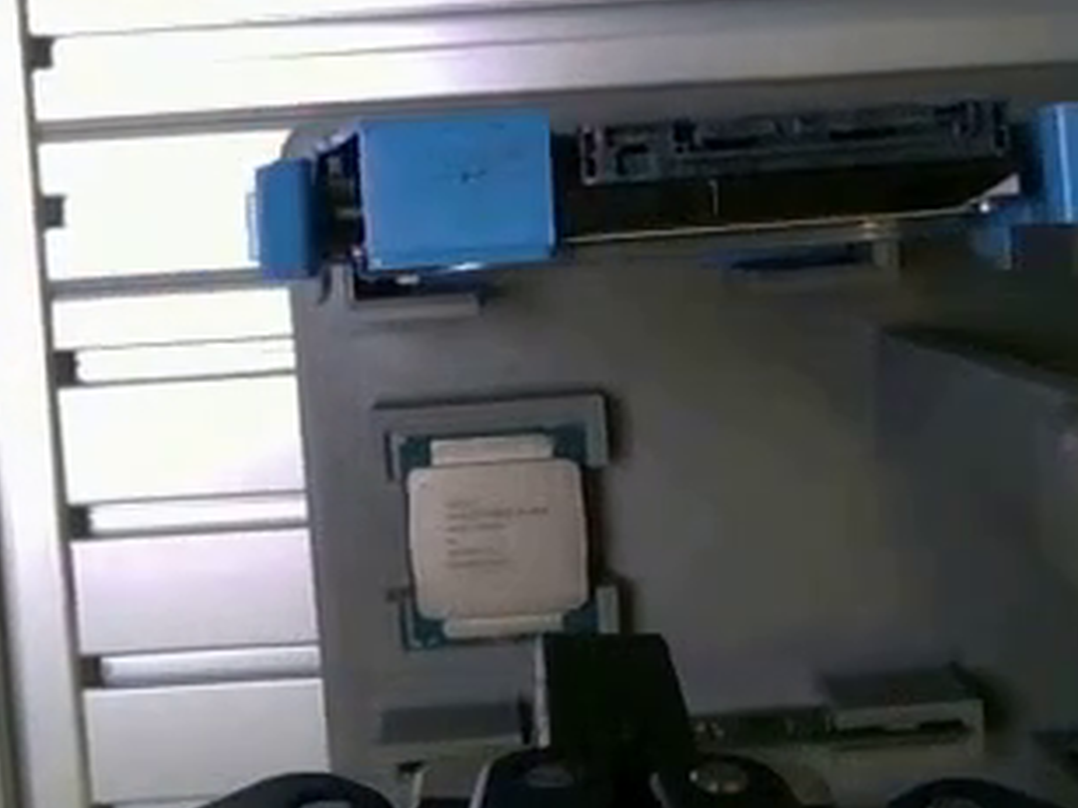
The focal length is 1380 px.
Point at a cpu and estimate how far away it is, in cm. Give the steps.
Position in the image: (495, 543)
Endpoints: (411, 555), (586, 543)
Apparent size = √((586 - 411)² + (555 - 543)²) = 175 px
True size ≈ 4.1 cm
Distance from the camera = focal length · true size / apparent size = 1380 · 4.1 / 175 = 32.3 cm
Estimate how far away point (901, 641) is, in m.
0.342
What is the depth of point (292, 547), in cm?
34.7
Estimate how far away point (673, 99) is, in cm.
34.5
